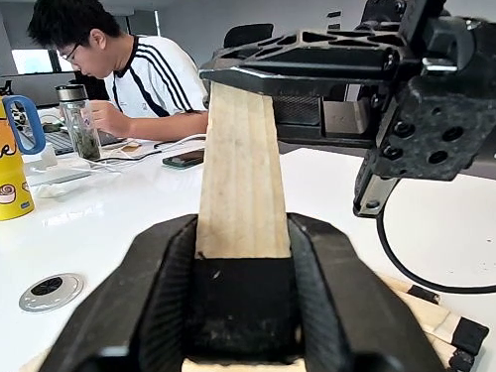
the wooden plank at pixel column 242, row 224 grip opening (inches): 1.0
range to the wooden plank at pixel column 242, row 224 (inches): 3.6
